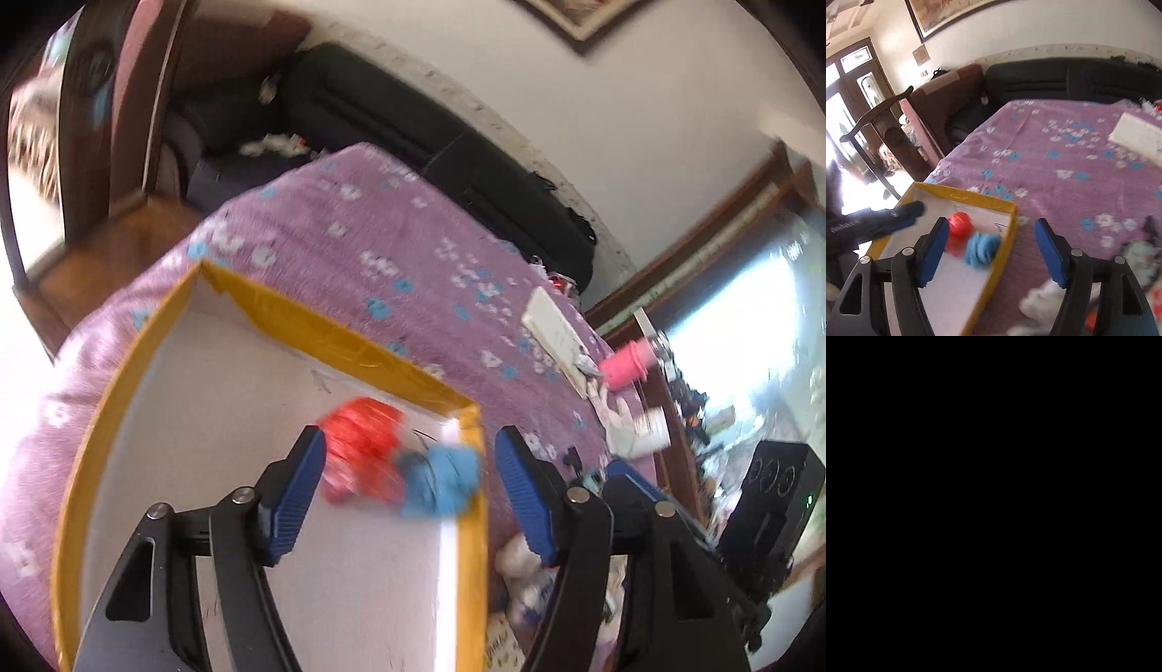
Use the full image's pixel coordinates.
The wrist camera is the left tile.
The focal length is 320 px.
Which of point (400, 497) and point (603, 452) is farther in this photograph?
point (603, 452)

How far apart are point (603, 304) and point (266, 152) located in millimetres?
1831

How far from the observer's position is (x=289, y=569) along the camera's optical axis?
0.438 ft

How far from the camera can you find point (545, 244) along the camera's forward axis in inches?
56.35

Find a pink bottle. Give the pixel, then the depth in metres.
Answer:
(628, 365), 0.590 metres

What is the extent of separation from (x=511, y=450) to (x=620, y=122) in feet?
6.090

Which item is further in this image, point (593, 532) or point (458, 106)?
point (458, 106)

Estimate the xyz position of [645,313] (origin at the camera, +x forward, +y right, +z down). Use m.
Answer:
(1.294, 1.193, -0.175)

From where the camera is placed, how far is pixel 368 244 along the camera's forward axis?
347 mm

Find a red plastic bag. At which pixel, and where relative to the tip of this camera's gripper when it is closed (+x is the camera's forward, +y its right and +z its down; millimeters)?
(362,456), offset (40, -27, 26)

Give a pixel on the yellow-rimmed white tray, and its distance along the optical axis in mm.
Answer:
[335, 341], 202 mm

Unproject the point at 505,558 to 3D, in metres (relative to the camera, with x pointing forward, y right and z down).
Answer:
(0.205, 0.076, 0.168)

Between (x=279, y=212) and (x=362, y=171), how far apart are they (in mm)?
224

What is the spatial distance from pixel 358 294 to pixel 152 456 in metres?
0.217

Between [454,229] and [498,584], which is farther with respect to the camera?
[454,229]

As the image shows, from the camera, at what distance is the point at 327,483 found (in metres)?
0.163

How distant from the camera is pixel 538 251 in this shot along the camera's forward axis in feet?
4.747

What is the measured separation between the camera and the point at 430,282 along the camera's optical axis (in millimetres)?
387

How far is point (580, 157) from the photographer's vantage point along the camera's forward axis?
4.166 feet

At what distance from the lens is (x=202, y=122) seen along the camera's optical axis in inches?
26.48

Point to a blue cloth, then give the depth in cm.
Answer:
(441, 481), 19.1 cm
